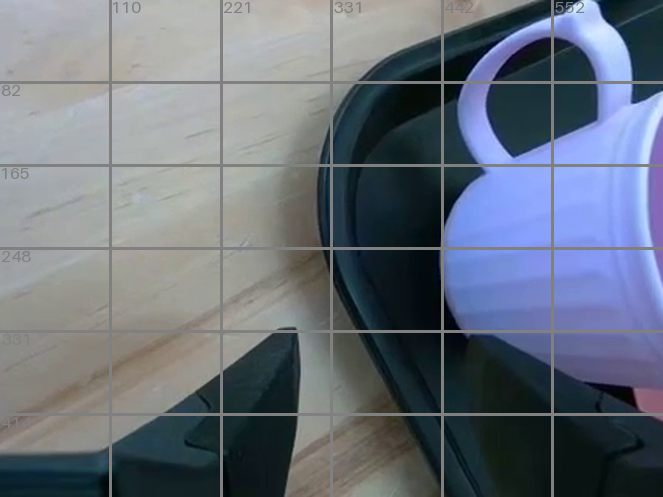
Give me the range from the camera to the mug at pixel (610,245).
12 centimetres
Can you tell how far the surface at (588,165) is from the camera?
13 centimetres
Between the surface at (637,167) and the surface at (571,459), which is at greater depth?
The surface at (637,167)
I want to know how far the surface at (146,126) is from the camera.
16 centimetres
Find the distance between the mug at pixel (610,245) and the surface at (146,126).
14 centimetres
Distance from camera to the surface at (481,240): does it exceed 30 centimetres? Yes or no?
No
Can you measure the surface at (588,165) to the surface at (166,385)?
13 centimetres
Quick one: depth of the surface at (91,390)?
14 centimetres
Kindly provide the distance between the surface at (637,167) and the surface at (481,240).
5 centimetres
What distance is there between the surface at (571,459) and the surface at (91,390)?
13 centimetres
